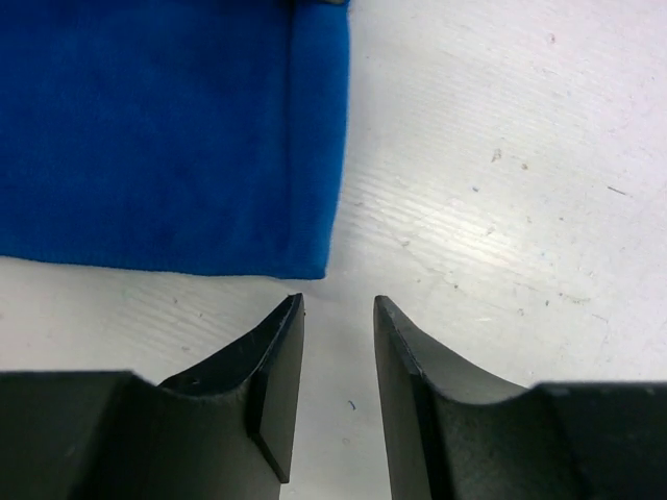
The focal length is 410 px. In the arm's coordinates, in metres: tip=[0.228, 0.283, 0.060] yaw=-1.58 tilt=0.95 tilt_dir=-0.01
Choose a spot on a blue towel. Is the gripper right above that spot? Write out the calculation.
Blue towel: pixel (172, 129)
Going straight down, the gripper lands at: (338, 300)
Error right in the image ≈ -0.078 m
Error up in the image ≈ 0.079 m
Image right, in the arm's axes = (cos(yaw), sin(yaw)) = (cos(-1.58), sin(-1.58)) = (-0.009, -1.000)
Image up, in the arm's axes = (-sin(yaw), cos(yaw)) = (1.000, -0.009)
Move = error right * image right + error up * image up = -0.078 * (-0.009, -1.000) + 0.079 * (1.000, -0.009) = (0.080, 0.077) m
Target = tip + move = (0.228, 0.283) + (0.080, 0.077) = (0.308, 0.360) m
Distance to move = sqrt(0.080^2 + 0.077^2) = 0.111 m
Lined up (within 0.02 m)? 0.111 >= 0.02, so no
